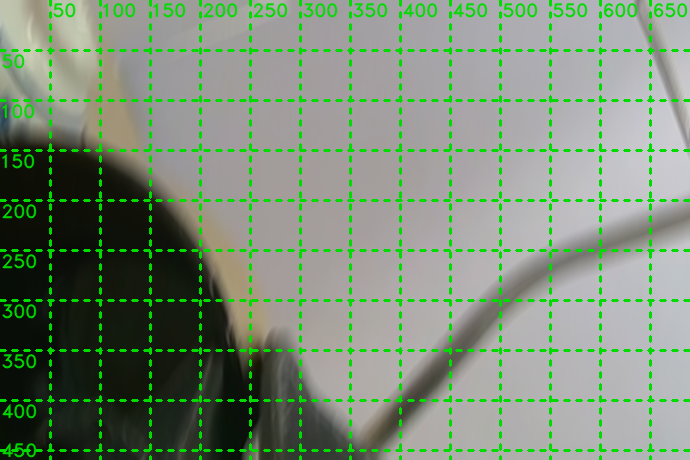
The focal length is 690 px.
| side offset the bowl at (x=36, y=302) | left by 0.057 metres |
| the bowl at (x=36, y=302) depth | 0.181 metres |
